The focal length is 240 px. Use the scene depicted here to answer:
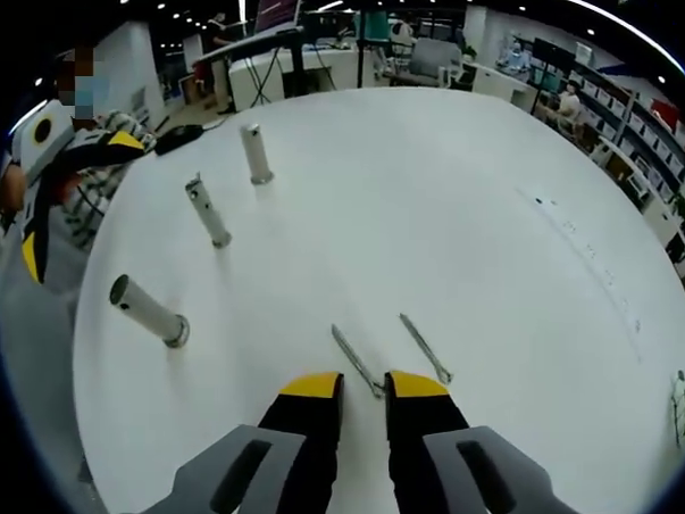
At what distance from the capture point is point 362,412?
0.115m

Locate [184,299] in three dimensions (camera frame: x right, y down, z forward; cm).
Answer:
(-12.7, 3.2, 16.1)

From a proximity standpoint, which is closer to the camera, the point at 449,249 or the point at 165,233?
the point at 449,249

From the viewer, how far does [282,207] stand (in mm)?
218

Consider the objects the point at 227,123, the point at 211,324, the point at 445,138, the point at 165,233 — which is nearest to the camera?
the point at 211,324

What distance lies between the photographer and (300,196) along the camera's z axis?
0.744 ft

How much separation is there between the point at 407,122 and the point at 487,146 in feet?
0.462

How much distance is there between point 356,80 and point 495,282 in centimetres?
203.6

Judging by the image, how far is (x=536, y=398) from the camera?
103 mm

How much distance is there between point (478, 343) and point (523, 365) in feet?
0.137

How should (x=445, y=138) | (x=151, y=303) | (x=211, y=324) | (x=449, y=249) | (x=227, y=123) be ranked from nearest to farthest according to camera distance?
(x=151, y=303)
(x=211, y=324)
(x=449, y=249)
(x=445, y=138)
(x=227, y=123)

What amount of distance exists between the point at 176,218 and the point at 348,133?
0.824 feet

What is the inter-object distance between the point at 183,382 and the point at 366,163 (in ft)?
0.900

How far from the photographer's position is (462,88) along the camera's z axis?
2504mm

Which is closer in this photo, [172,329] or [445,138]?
[172,329]

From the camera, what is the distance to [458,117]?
1.280ft

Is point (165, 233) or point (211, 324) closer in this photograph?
point (211, 324)

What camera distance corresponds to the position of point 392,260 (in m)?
0.177

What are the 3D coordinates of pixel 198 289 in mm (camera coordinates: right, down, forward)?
(-116, 24, 166)

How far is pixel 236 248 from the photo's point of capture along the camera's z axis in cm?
18.9

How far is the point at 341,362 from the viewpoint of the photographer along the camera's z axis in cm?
13.4

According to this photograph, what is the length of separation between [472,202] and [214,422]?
29.0cm

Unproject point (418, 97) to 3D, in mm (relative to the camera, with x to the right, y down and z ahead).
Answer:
(175, -387, 465)
